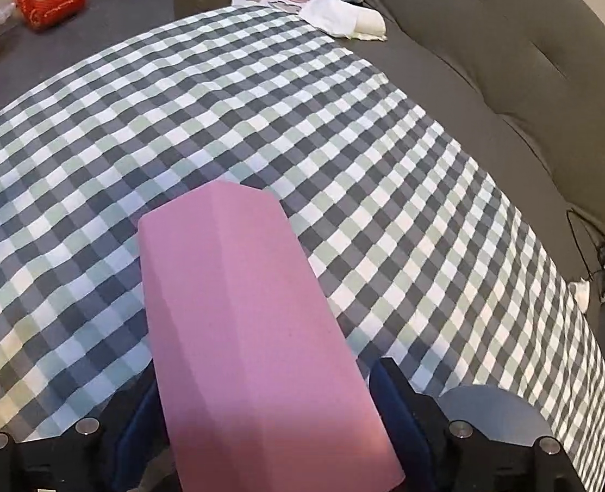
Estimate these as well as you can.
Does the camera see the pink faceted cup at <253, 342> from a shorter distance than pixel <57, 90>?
Yep.
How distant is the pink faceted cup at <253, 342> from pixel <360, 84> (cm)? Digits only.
21.0
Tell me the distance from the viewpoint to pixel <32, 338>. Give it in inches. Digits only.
3.8
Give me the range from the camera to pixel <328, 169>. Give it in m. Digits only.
0.177
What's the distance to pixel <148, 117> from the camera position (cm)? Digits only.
15.5
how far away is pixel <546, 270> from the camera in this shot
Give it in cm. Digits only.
21.6
